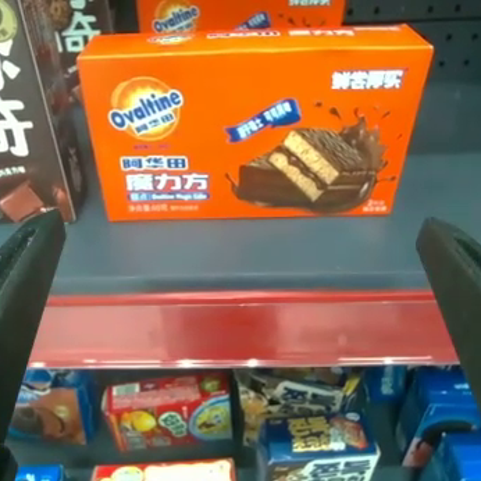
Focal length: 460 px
**Question:** Looking at the picture, what's the actual width of the orange box at (x=252, y=123)?
a: 30.4 cm b: 17.6 cm c: 10.2 cm d: 5.9 cm
**Answer:** c

**Question:** Along its longest axis, how long is the orange box at (x=252, y=123)?
a: 3.7 cm b: 1.7 cm c: 8.0 cm d: 17.3 cm
**Answer:** d

